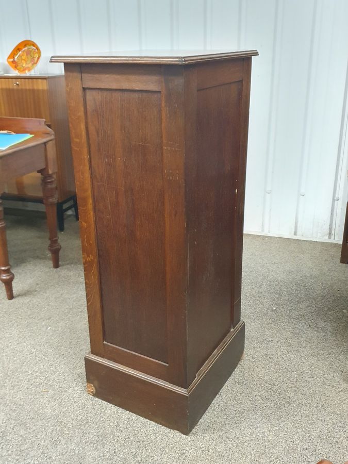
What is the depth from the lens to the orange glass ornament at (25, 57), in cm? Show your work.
Edges: (35, 42), (14, 71)
Real size across the view ≈ 28.3 cm
Size in the image = √((35 − 14)² + (71 − 42)²) = 36 px
Focal length ≈ 470 px
Depth = focal length × real size ÷ size in the image = 470 × 28.3 ÷ 36 = 369.5 cm
